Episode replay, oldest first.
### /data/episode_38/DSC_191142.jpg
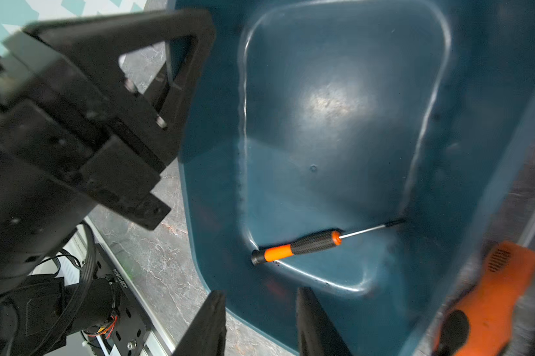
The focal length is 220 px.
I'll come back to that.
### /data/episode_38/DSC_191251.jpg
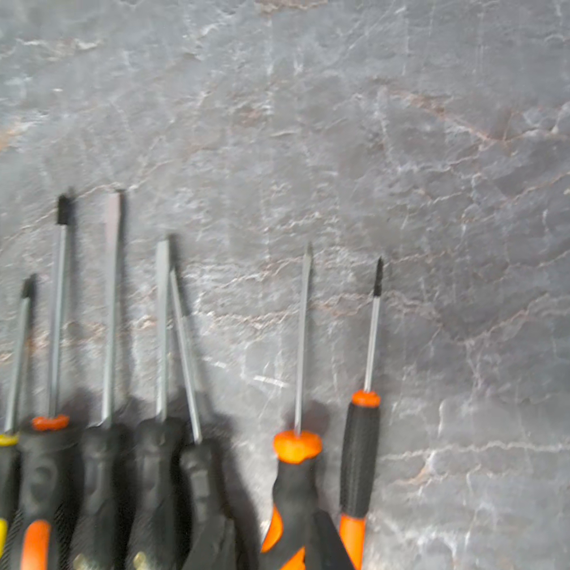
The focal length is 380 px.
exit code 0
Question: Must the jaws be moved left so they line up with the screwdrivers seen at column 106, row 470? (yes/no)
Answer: Yes.

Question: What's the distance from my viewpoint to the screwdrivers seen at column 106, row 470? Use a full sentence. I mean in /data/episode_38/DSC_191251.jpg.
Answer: The z-distance from the camera to the screwdrivers seen at column 106, row 470 is 16.6 centimeters.

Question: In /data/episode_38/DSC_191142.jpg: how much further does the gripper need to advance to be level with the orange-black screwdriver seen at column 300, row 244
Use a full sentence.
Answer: Projected onto the approach axis, the distance from the fingertips to the orange-black screwdriver seen at column 300, row 244 comes to 9.3 centimeters.

